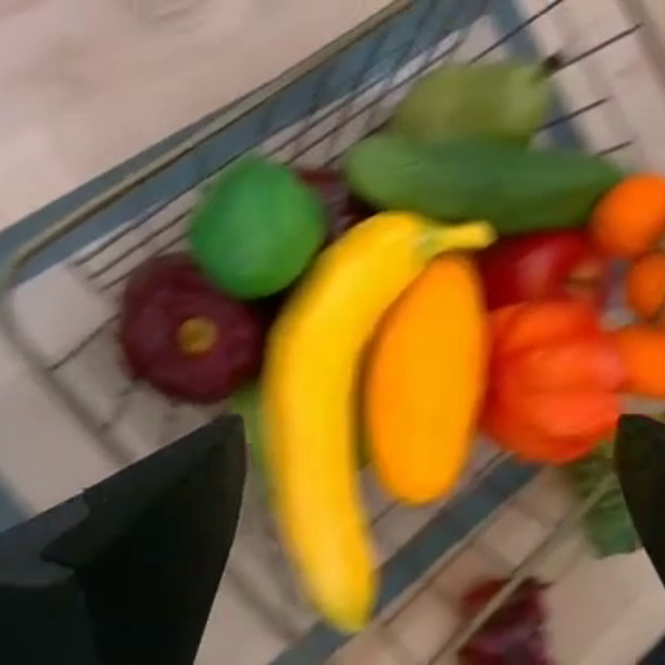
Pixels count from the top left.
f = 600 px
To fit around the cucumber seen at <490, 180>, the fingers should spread 3.9 cm.
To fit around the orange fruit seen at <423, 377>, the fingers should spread 5.3 cm.
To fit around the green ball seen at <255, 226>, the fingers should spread 4.2 cm.
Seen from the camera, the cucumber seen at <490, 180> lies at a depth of 26.5 cm.
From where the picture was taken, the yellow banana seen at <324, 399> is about 23.4 cm away.
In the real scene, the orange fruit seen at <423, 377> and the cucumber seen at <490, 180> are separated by 9.4 cm, point to point.
